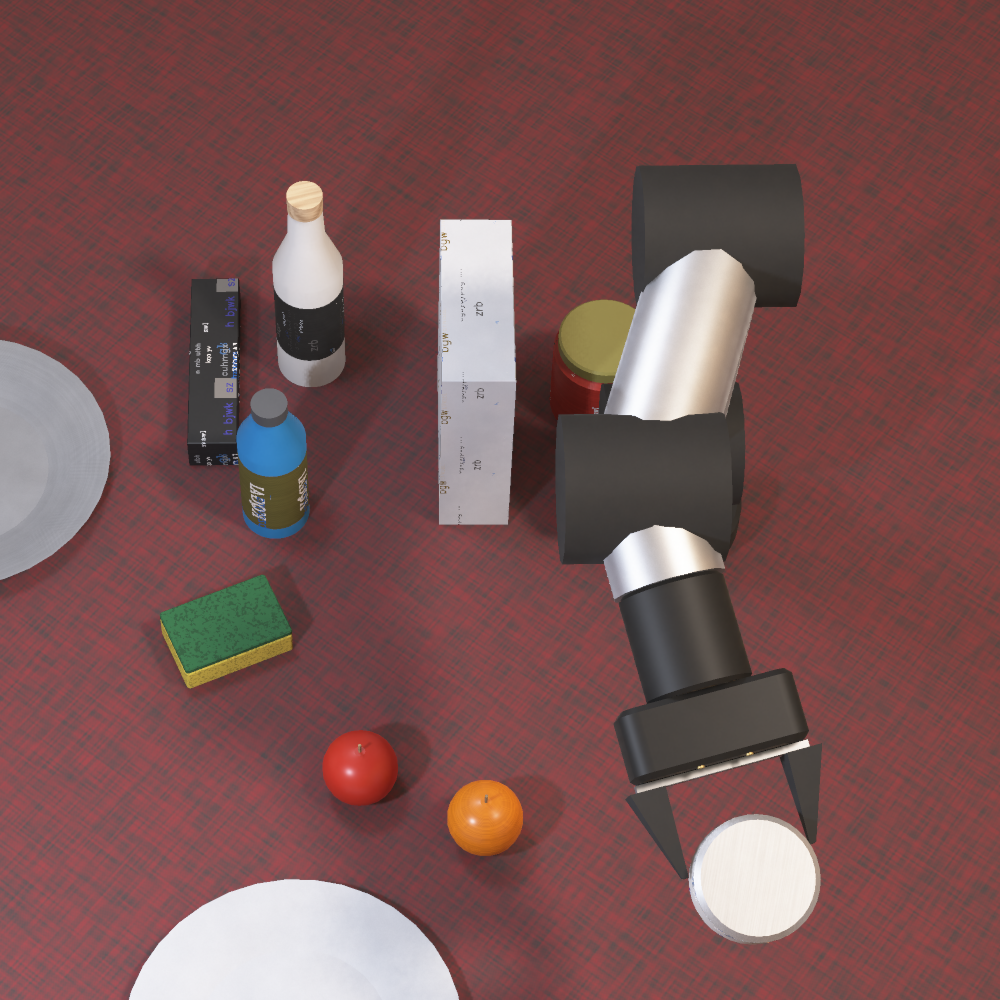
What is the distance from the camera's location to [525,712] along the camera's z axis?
93.00 inches

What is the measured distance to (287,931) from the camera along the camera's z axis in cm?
224.0

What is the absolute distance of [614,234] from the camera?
2640mm

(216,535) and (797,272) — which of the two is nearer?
(797,272)

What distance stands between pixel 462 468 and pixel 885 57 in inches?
26.99

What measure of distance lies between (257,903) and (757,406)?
64.8cm

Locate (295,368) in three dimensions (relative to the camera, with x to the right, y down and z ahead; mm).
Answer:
(-180, -116, 2516)

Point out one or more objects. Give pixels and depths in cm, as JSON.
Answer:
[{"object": "bottle", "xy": [273, 467], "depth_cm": 235.6}, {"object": "box", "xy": [214, 372], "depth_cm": 249.8}]

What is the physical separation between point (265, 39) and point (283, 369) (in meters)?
0.40

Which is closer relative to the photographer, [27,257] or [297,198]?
[297,198]

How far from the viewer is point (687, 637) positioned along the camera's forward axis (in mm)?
1905

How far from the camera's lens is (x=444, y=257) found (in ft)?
7.71

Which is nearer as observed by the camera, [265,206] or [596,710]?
[596,710]

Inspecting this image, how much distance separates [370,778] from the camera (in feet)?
7.45

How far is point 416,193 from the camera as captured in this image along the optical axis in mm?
2659

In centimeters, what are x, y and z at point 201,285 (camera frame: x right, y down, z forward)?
(-26.6, -19.1, 255.0)

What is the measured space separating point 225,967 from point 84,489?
45.7 cm

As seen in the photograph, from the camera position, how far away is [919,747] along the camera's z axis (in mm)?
2355
